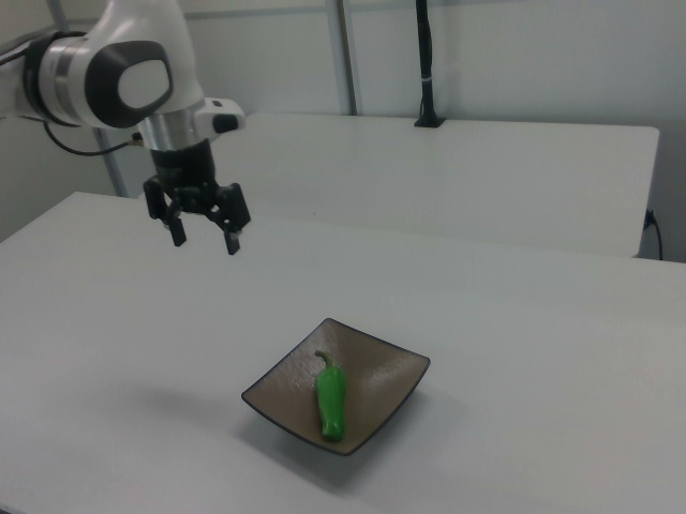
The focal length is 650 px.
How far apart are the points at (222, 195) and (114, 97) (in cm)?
20.4
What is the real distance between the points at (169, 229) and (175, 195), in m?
0.072
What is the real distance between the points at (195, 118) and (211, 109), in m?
0.024
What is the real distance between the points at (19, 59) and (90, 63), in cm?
10.3
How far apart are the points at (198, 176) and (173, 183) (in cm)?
3.4
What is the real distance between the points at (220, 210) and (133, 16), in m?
0.269
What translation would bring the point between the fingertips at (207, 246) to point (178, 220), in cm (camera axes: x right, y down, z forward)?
-4.2, -3.8, 0.2
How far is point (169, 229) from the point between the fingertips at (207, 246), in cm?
5.8
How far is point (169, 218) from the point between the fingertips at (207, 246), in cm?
6.5
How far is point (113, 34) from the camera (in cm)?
69.0
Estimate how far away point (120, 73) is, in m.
0.673
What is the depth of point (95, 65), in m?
0.666
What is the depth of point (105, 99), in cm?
67.5
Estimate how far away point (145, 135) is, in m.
0.799
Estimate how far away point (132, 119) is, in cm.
70.8
